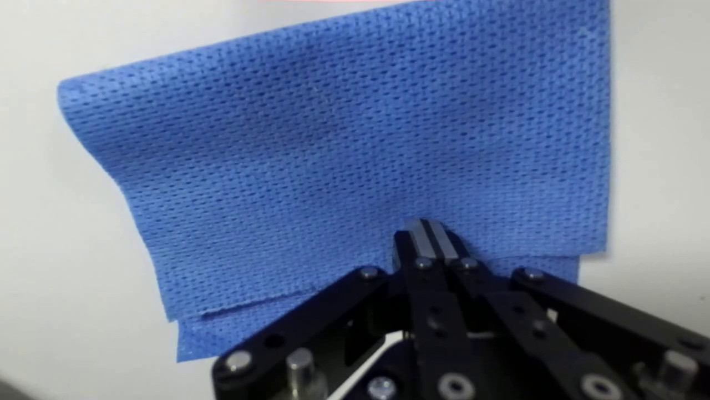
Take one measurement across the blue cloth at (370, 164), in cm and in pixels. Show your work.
Real span ≈ 19.1 cm
Opposite edges: (133, 215), (609, 114)
Span in pixels = sqrt((609 - 133)^2 + (215 - 114)^2) = 487 px
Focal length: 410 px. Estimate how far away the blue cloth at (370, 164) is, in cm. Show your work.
Distance = focal length * real span / span in pixels = 410 * 19.1 / 487 = 16.1 cm
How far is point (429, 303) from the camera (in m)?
0.103
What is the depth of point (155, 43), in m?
0.152
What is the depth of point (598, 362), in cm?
8.2
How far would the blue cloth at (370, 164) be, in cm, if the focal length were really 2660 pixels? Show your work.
Distance = focal length * real span / span in pixels = 2660 * 19.1 / 487 = 104.3 cm
